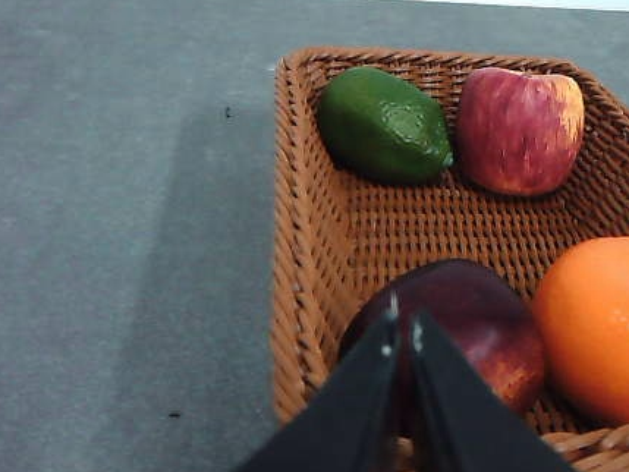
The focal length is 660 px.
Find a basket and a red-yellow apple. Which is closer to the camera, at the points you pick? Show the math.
Basket: at (301, 263), depth ≈ 22.7 cm
Red-yellow apple: at (519, 129), depth ≈ 34.1 cm
Comparison: 22.7 < 34.1
Closer to the camera: basket
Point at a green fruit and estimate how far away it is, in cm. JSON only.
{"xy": [384, 125], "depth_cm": 34.9}
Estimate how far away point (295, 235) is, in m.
0.240
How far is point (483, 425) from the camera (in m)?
0.085
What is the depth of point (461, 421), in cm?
8.6
